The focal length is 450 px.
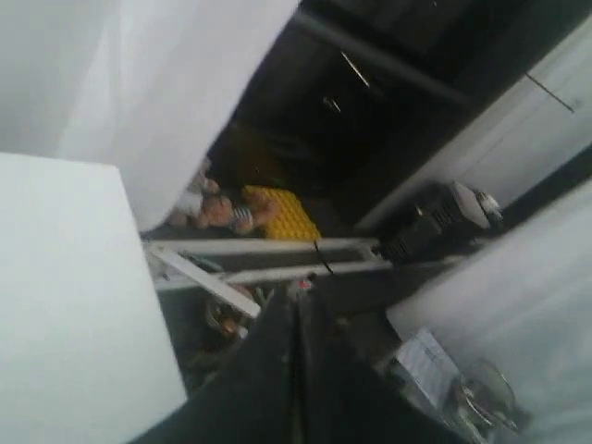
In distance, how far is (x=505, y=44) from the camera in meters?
1.664

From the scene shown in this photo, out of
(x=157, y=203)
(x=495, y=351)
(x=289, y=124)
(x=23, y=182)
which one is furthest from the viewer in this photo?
(x=289, y=124)

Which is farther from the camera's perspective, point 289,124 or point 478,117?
point 289,124

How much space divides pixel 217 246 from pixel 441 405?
2.540ft

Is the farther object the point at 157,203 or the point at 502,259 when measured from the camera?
the point at 502,259

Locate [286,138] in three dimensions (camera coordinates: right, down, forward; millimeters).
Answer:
(-44, -323, 2288)

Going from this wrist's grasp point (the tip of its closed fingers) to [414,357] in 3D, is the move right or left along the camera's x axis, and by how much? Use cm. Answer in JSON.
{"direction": "right", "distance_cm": 33.2}

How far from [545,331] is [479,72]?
0.960m

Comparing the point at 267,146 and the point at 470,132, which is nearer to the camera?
the point at 470,132

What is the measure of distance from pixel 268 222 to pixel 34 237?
1245 millimetres

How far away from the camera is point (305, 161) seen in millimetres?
2243

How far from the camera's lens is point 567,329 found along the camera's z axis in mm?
1173

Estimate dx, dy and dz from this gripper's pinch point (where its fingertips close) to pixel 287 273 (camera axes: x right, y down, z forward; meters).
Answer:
(-0.025, 0.198, 1.358)

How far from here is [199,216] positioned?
62.37 inches

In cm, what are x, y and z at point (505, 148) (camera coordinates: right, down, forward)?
(83.5, -21.5, 182.3)

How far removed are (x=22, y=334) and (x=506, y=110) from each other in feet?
5.546

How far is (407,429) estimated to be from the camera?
6.2 centimetres

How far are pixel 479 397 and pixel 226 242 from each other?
863 mm

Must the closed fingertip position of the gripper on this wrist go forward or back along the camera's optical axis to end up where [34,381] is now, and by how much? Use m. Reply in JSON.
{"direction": "forward", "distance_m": 0.259}

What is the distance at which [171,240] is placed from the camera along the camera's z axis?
1.449 meters

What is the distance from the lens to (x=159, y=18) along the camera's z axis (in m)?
0.520

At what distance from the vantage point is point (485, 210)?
71.42 inches

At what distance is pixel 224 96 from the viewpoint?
2.014ft

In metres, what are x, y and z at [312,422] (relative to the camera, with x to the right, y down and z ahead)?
(0.002, 0.032, 0.067)

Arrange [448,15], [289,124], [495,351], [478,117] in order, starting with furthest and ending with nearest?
[289,124], [448,15], [478,117], [495,351]

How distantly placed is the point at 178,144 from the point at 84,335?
0.301m

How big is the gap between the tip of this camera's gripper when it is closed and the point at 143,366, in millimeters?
378
